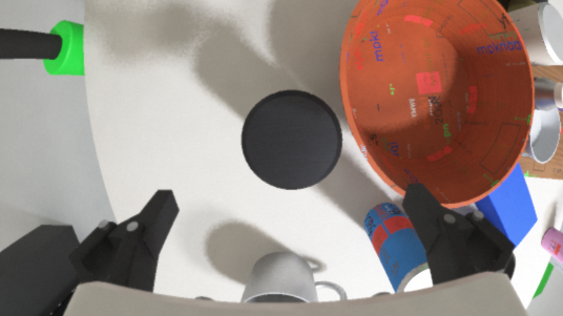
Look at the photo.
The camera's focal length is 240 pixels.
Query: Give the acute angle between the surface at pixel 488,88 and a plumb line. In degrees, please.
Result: 14
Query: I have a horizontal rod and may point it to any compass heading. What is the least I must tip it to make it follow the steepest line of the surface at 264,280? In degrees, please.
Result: 87
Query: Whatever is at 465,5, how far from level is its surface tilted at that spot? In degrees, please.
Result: 78
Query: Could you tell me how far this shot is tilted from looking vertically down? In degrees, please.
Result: 13
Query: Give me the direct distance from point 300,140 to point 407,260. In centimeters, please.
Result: 14
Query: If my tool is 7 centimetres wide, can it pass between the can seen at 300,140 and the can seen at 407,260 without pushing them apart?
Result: Yes.
